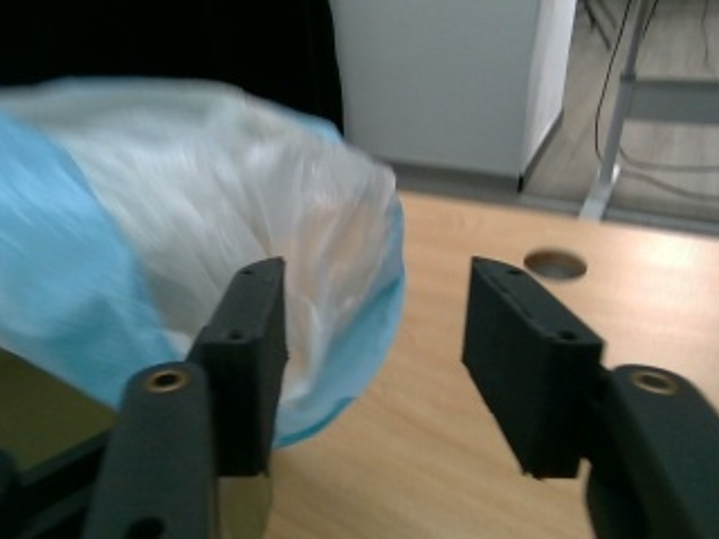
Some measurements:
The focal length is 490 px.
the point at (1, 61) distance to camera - 1072 millimetres
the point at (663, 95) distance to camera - 1556 millimetres
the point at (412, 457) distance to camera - 278 millimetres
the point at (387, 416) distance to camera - 302 millimetres
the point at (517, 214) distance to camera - 493 millimetres
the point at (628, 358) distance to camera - 328 millimetres
